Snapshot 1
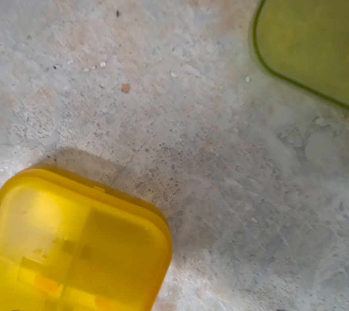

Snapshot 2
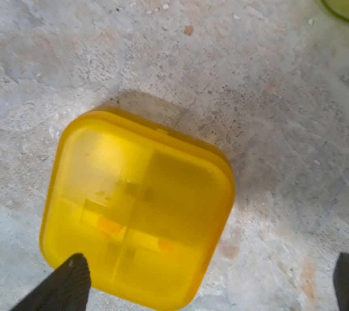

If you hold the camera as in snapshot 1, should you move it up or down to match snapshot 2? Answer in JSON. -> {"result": "down"}
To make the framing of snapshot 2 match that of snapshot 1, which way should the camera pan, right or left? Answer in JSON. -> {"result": "right"}
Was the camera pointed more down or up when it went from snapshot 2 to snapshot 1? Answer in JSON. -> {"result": "up"}
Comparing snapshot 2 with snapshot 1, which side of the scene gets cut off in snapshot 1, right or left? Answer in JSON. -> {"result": "left"}
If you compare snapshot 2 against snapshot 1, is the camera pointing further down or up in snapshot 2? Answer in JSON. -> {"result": "down"}
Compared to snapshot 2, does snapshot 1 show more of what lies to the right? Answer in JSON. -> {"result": "yes"}
